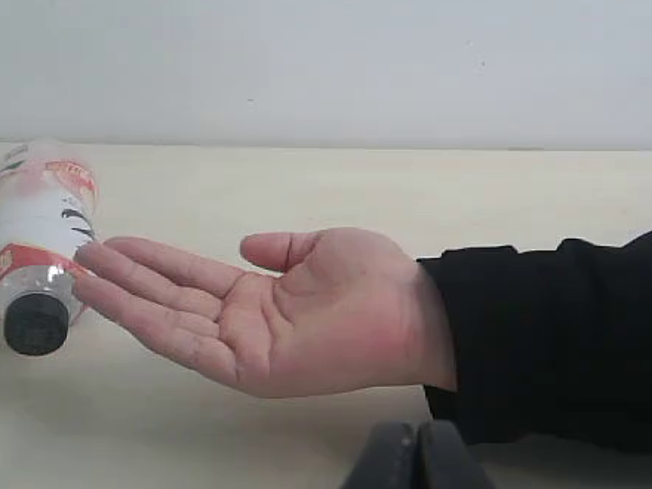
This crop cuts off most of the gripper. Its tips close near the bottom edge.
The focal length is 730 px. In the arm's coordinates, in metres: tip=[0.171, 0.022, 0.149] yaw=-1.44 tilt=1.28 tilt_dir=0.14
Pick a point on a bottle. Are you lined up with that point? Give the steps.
Bottle: at (36, 225)
Spot straight below the gripper: below the picture
Error right in the picture ~ -0.213 m
Error up in the picture ~ 0.276 m
Picture right, in the arm's axes = (cos(yaw), sin(yaw)) = (cos(-1.44), sin(-1.44)) = (0.130, -0.991)
Picture up, in the arm's axes = (-sin(yaw), cos(yaw)) = (0.991, 0.130)
Move = error right * picture right + error up * picture up = -0.213 * (0.130, -0.991) + 0.276 * (0.991, 0.130) = (0.246, 0.247) m
Target = tip + move = (0.171, 0.022) + (0.246, 0.247) = (0.417, 0.269) m
Length of the move = sqrt(0.246**2 + 0.247**2) = 0.349 m
Lined up (within 0.02 m)? 0.349 >= 0.02, so no
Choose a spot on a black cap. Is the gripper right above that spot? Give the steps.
Black cap: at (36, 316)
Spot straight below the gripper: below the picture
Error right in the picture ~ -0.193 m
Error up in the picture ~ 0.216 m
Picture right, in the arm's axes = (cos(yaw), sin(yaw)) = (cos(-1.44), sin(-1.44)) = (0.130, -0.991)
Picture up, in the arm's axes = (-sin(yaw), cos(yaw)) = (0.991, 0.130)
Move = error right * picture right + error up * picture up = -0.193 * (0.130, -0.991) + 0.216 * (0.991, 0.130) = (0.189, 0.219) m
Target = tip + move = (0.171, 0.022) + (0.189, 0.219) = (0.360, 0.241) m
Length of the move = sqrt(0.189**2 + 0.219**2) = 0.289 m
Lined up (within 0.02 m)? 0.289 >= 0.02, so no
